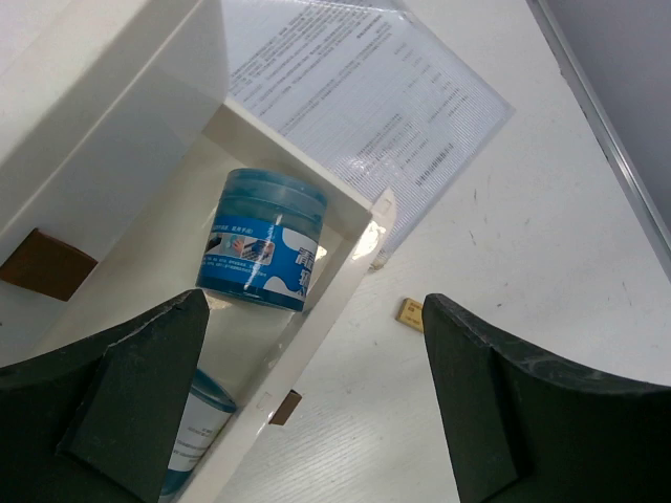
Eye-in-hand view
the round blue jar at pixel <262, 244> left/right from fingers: 3.0cm to the left
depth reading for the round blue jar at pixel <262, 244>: 22.0cm
